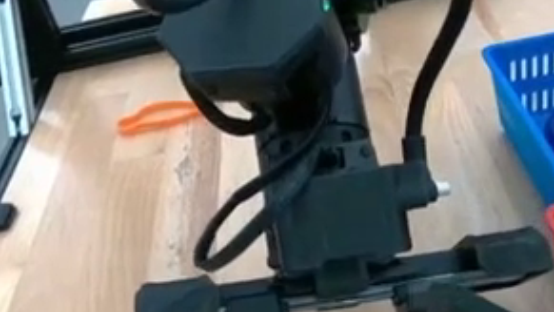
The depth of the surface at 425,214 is 39 centimetres.
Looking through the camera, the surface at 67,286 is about 40 centimetres away.
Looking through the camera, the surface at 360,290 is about 26 centimetres away.
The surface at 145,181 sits 47 centimetres from the camera.
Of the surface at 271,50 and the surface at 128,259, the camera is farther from the surface at 128,259.
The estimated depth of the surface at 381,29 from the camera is 59 centimetres.
